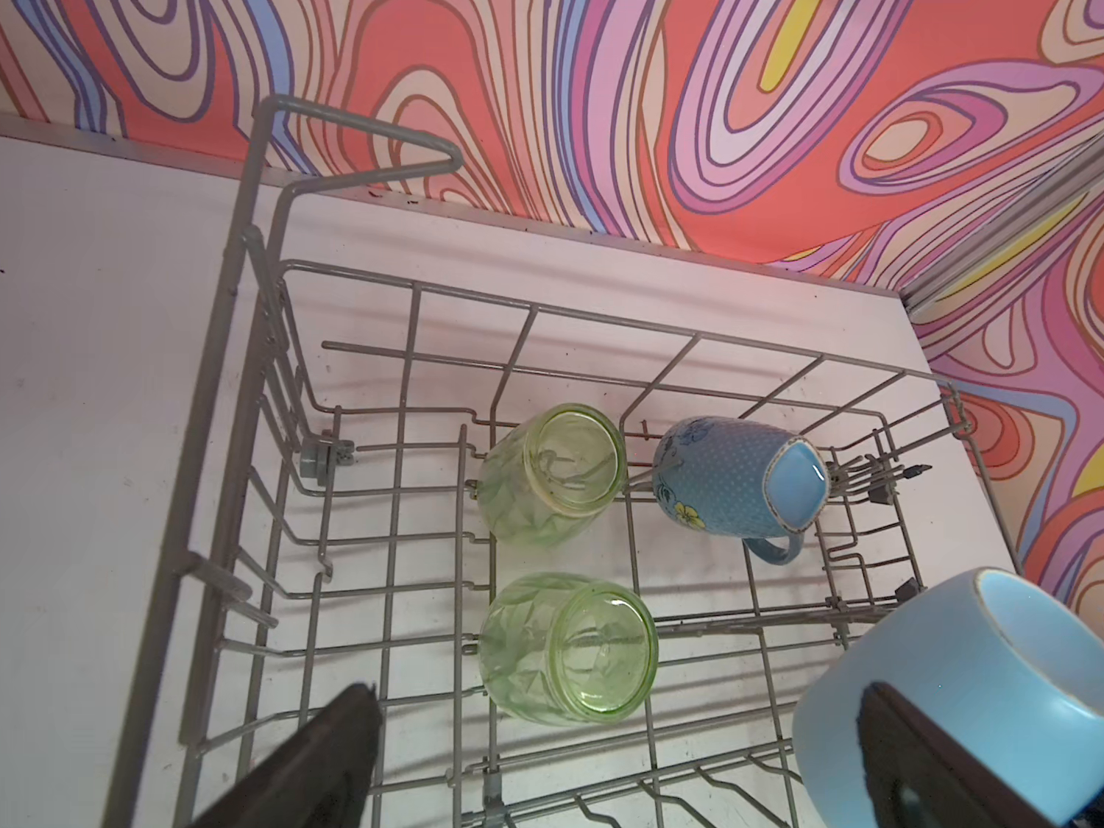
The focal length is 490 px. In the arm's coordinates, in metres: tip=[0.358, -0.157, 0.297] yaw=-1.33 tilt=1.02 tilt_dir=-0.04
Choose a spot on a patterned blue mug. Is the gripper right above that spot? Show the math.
Patterned blue mug: at (736, 477)
Where the gripper would land: (434, 717)
Offset right in the image ~ 0.139 m
Offset up in the image ~ 0.120 m
Image right, in the arm's axes = (cos(yaw), sin(yaw)) = (cos(-1.33), sin(-1.33)) = (0.238, -0.971)
Image up, in the arm's axes = (-sin(yaw), cos(yaw)) = (0.971, 0.238)
Move = offset right * image right + offset up * image up = 0.139 * (0.238, -0.971) + 0.120 * (0.971, 0.238) = (0.150, -0.106) m
Goal = tip + move = (0.358, -0.157) + (0.150, -0.106) = (0.508, -0.263) m
Length of the move = sqrt(0.150**2 + (-0.106)**2) = 0.184 m
Lined up (within 0.02 m)? 0.184 >= 0.02, so no
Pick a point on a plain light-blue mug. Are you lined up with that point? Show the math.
Plain light-blue mug: at (968, 709)
Where the gripper would land: (434, 717)
Offset right in the image ~ 0.138 m
Offset up in the image ~ 0.001 m
Image right, in the arm's axes = (cos(yaw), sin(yaw)) = (cos(-1.33), sin(-1.33)) = (0.238, -0.971)
Image up, in the arm's axes = (-sin(yaw), cos(yaw)) = (0.971, 0.238)
Move = offset right * image right + offset up * image up = 0.138 * (0.238, -0.971) + 0.001 * (0.971, 0.238) = (0.034, -0.134) m
Goal = tip + move = (0.358, -0.157) + (0.034, -0.134) = (0.392, -0.291) m
Length of the move = sqrt(0.034**2 + (-0.134)**2) = 0.138 m
Lined up (within 0.02 m)? 0.138 >= 0.02, so no
